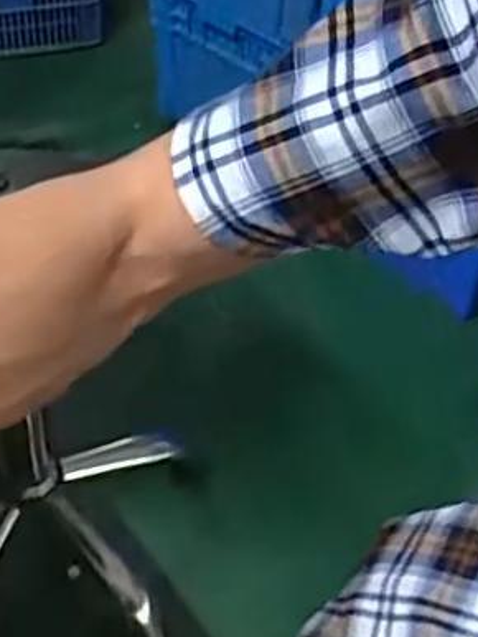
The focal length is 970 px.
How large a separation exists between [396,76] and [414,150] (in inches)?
1.06

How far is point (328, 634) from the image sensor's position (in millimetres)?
516

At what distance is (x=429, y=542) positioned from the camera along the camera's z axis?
521 mm

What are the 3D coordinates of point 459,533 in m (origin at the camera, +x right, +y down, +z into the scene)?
(0.112, 0.109, 0.517)

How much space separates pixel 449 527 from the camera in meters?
0.52

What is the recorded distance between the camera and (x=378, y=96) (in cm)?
31.8

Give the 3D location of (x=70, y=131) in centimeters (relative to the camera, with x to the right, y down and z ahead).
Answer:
(-34.3, -38.0, 192.5)

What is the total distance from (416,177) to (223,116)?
7.4 centimetres

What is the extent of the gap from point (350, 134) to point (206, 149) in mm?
55

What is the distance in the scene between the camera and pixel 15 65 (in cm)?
204.6

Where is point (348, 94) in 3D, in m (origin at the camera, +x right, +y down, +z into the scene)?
(0.037, -0.075, 0.323)

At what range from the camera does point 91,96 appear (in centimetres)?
207.7

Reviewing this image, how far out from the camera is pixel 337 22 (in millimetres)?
344

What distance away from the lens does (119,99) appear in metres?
2.10

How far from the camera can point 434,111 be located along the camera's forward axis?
1.039 ft

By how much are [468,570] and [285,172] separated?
0.841 ft
